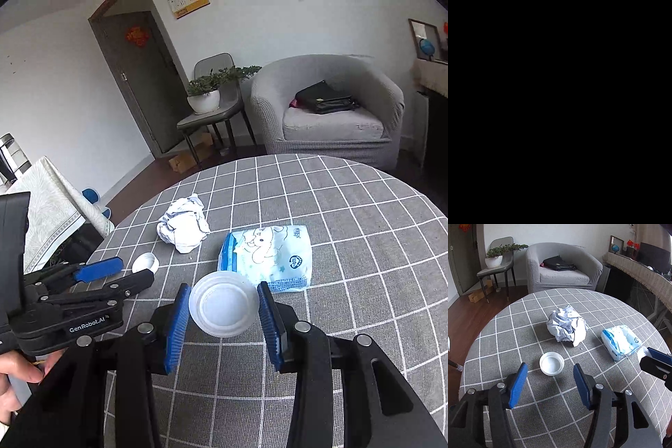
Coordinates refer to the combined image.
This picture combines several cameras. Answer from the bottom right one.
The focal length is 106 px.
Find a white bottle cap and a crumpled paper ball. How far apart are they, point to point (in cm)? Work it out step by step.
White bottle cap: at (551, 366), depth ≈ 13.6 cm
Crumpled paper ball: at (566, 325), depth ≈ 14.4 cm
Gap across the image ≈ 5.7 cm
Depth gap = 14.4 − 13.6 = 0.8 cm
Straight-line distance = √(gap across the image² + depth gap²) = √(5.7² + 0.8²) = 5.8 cm
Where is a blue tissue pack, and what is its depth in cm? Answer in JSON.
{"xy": [621, 341], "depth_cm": 14.8}
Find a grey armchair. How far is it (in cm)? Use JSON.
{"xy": [564, 277], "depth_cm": 82.0}
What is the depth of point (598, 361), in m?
0.142
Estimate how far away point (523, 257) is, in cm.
108.3
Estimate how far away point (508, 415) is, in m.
0.093
